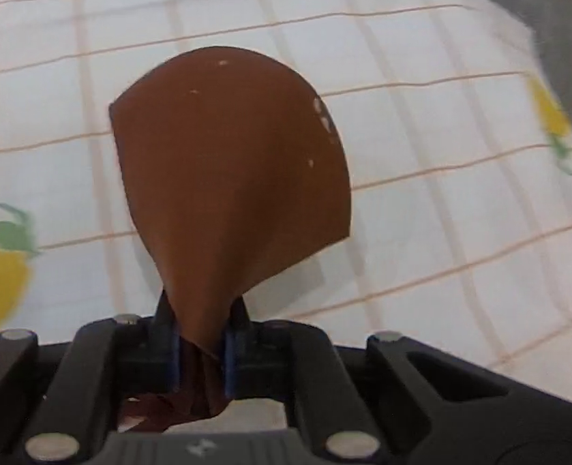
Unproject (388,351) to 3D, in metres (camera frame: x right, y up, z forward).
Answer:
(0.018, -0.021, 0.088)

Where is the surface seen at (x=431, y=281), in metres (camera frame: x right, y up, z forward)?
(0.063, -0.022, 0.217)

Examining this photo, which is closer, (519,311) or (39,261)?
(39,261)

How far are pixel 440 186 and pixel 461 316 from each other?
0.061 meters

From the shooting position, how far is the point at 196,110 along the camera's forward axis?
0.399ft

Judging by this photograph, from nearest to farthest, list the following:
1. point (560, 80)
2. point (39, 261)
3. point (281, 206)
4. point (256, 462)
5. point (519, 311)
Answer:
point (256, 462) → point (281, 206) → point (39, 261) → point (519, 311) → point (560, 80)

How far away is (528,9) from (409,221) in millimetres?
978

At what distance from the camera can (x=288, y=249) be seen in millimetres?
131

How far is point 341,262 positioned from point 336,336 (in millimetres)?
31

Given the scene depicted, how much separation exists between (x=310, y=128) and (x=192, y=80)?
0.033 meters

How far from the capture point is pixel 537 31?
92.3 cm

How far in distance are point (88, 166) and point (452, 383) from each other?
17.3 cm

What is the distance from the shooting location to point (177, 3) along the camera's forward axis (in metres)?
0.242

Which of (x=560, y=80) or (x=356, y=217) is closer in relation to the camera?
(x=356, y=217)

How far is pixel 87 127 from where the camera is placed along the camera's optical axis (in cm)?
20.8

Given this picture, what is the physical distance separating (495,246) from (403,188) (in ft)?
0.177

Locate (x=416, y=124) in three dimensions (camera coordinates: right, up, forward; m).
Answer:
(0.065, 0.051, 0.243)

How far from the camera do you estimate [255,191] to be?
0.386 ft

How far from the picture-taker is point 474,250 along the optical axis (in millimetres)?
226

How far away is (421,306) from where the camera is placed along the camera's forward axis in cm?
21.2

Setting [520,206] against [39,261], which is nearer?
[39,261]

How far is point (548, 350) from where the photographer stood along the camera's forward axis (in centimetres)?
21.3

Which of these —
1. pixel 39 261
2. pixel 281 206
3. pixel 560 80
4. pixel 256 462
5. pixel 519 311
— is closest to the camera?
pixel 256 462
